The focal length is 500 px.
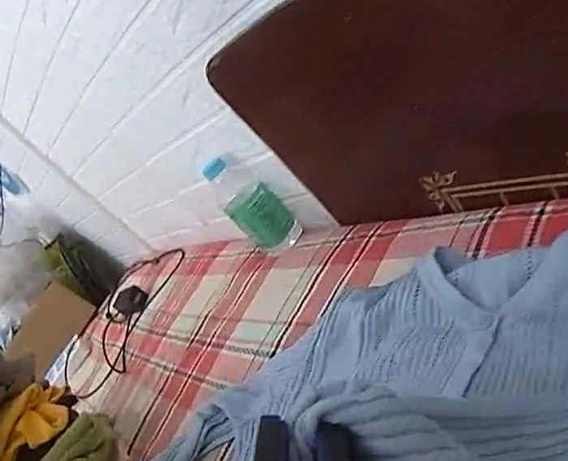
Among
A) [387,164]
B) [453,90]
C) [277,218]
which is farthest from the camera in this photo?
[277,218]

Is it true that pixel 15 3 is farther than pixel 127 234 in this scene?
No

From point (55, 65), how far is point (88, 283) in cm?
81.2

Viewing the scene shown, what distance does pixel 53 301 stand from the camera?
4.127 ft

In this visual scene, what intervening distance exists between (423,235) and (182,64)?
0.326 metres

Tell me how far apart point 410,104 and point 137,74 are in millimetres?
372

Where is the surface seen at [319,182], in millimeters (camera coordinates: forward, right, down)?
(552, 39, -54)

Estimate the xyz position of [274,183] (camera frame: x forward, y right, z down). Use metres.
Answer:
(0.645, -0.012, -0.062)

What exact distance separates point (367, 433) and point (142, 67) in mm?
578

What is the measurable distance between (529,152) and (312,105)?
0.200 meters

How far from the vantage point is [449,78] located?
1.128 feet

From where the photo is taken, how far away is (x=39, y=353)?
3.919 ft

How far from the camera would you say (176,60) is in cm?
54.4

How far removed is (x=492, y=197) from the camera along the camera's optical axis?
0.416m

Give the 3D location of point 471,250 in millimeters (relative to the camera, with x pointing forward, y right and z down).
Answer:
(390, 153, 13)

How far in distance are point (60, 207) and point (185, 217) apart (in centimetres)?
54.7

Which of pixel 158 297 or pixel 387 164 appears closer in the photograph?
pixel 387 164

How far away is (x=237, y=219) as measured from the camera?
65.4cm

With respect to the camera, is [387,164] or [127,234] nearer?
[387,164]

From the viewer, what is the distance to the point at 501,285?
0.317m

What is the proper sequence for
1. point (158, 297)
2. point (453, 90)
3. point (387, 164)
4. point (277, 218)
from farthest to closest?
point (158, 297)
point (277, 218)
point (387, 164)
point (453, 90)

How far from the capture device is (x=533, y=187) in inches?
14.85

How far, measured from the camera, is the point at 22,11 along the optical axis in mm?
598
